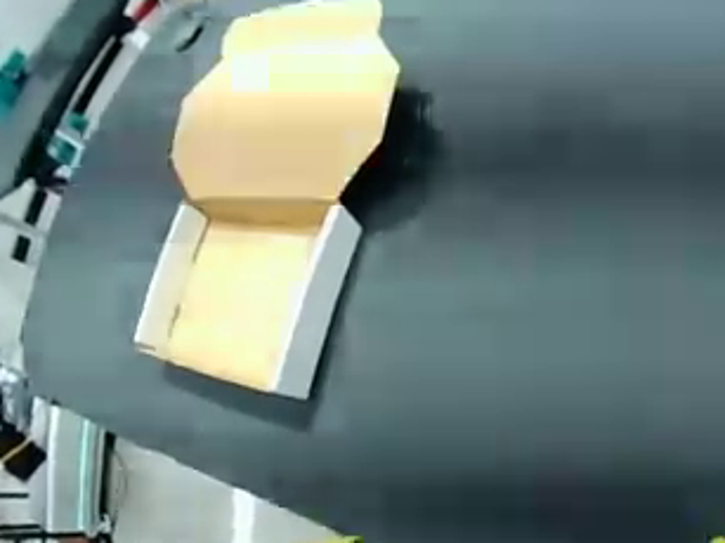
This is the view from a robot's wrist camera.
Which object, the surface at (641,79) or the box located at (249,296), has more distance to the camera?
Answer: the box located at (249,296)
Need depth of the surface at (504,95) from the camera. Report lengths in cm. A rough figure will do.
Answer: 39 cm
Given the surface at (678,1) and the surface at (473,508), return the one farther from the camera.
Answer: the surface at (678,1)
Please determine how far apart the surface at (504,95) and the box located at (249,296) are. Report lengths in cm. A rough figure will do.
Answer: 28 cm
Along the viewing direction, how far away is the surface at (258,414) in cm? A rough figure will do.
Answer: 40 cm
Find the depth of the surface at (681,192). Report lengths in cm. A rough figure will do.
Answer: 29 cm
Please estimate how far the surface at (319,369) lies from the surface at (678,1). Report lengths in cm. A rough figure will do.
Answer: 47 cm
